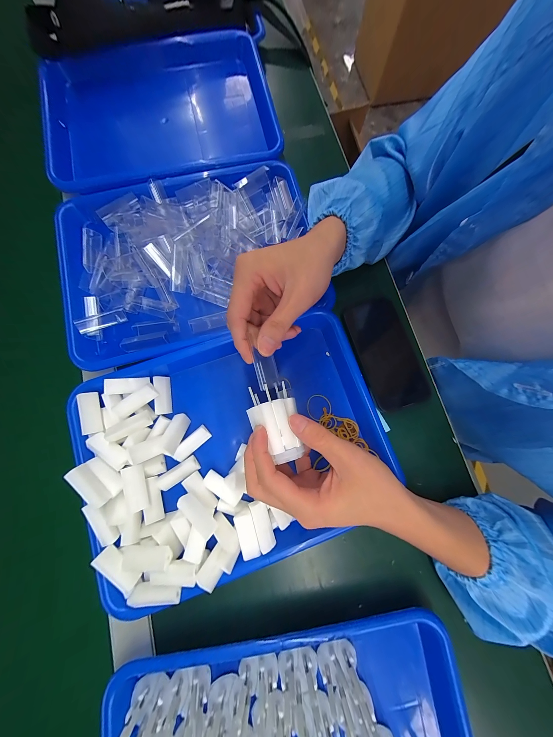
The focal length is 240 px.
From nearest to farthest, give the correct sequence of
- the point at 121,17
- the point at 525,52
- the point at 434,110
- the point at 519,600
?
the point at 525,52, the point at 519,600, the point at 434,110, the point at 121,17

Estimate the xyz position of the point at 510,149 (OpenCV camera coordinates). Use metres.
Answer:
(0.205, -0.192, 0.209)

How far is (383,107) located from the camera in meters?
1.32

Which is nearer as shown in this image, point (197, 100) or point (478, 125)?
point (478, 125)

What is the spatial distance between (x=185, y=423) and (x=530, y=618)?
35.7 cm

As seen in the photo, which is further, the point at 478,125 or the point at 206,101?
the point at 206,101

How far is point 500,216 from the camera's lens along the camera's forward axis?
0.700ft

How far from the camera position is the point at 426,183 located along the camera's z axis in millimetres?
277

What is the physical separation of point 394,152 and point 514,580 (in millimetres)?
464

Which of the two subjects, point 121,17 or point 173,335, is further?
point 121,17

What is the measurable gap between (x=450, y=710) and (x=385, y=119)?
2.10 meters

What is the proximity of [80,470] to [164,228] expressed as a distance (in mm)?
286

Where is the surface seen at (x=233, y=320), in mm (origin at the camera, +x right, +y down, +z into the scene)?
(-36, -41, 201)

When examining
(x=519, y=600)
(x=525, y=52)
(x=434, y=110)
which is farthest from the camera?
(x=434, y=110)

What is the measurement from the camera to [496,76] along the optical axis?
7.74 inches

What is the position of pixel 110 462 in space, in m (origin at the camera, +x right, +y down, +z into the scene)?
(-0.178, 0.100, 0.256)

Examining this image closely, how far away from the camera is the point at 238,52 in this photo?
0.39 meters

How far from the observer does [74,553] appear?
1.735 feet

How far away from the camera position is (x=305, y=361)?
320 millimetres

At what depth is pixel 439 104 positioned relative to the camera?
0.25 m

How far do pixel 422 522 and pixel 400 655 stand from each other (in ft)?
0.61

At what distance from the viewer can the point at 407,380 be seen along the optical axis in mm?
402

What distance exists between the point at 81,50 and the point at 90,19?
39 millimetres
